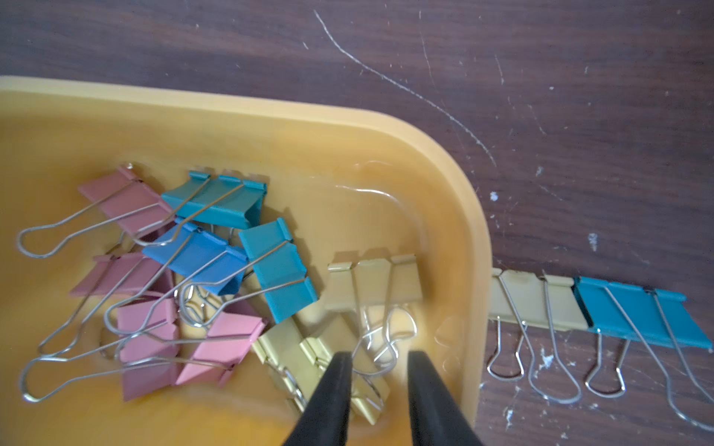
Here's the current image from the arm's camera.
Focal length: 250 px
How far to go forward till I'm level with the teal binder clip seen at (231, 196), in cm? 8.0 centimetres
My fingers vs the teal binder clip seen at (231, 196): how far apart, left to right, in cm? left 8.4 centimetres
